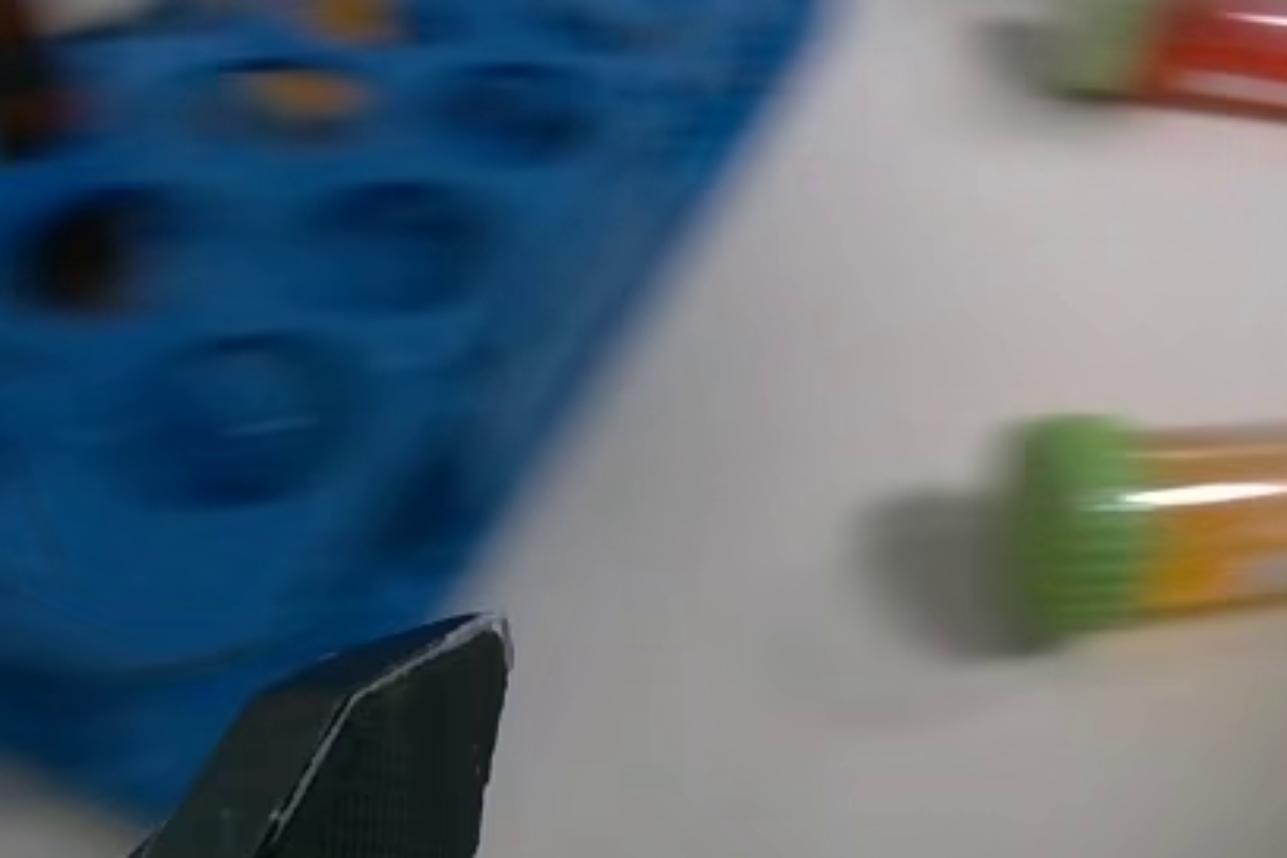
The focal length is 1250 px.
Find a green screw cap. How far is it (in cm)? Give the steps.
Location: (1080, 540)
Edges: (1078, 417), (1078, 632)
Apparent size = 632 - 417 = 215 px
Actual size ≈ 3.3 cm
Depth = focal length * actual size / apparent size = 1250 * 3.3 / 215 = 19.2 cm
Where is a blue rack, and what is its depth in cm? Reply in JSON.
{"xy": [99, 525], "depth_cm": 14.0}
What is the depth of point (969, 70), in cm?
29.0
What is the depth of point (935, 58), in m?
0.292
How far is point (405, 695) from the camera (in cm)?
8.0
